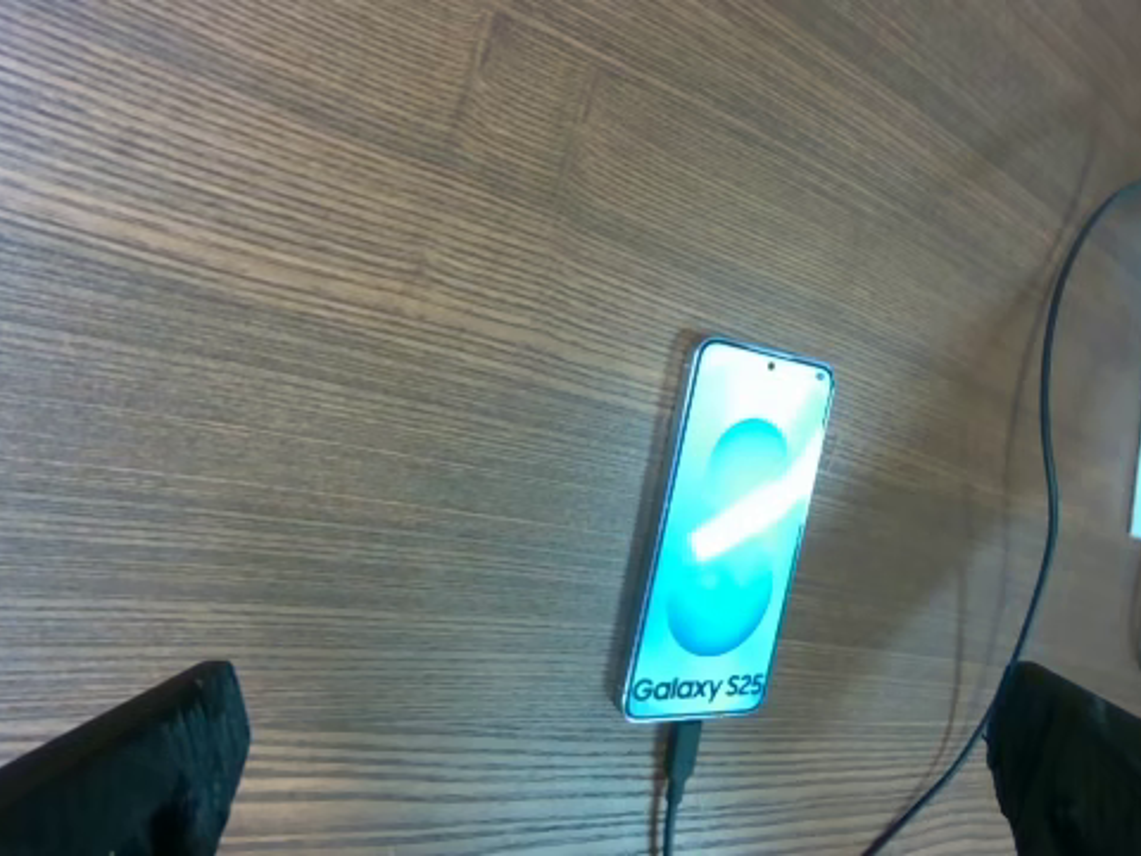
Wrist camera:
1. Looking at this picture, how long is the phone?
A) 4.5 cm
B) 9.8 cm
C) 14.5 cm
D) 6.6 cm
C
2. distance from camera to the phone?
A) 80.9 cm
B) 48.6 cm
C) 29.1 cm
C
